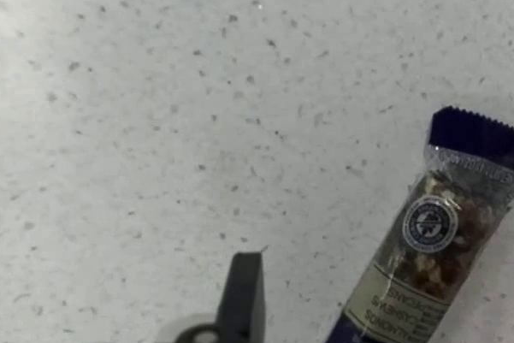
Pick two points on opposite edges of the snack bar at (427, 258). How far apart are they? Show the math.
True size ≈ 3.4 cm
Endpoints: (384, 238), (467, 278)
Size in pixels = √((467 - 384)² + (278 - 238)²) = 92 px
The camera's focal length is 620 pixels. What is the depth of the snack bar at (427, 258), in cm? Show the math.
Depth = focal length × true size / size in pixels = 620 × 3.4 / 92 = 22.9 cm
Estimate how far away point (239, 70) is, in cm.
20.6
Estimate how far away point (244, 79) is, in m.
0.21
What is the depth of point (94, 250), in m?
0.21
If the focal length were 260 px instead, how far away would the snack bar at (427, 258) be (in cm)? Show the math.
Depth = focal length × true size / size in pixels = 260 × 3.4 / 92 = 9.6 cm
